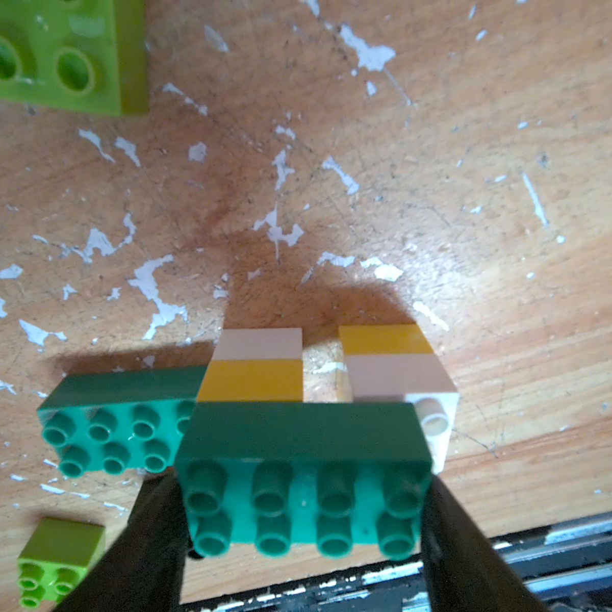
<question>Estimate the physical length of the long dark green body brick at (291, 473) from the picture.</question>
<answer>I'd put the long dark green body brick at (291, 473) at 6.1 centimetres.</answer>
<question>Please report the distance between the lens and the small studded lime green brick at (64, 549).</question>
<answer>Roughly 17.0 centimetres.</answer>
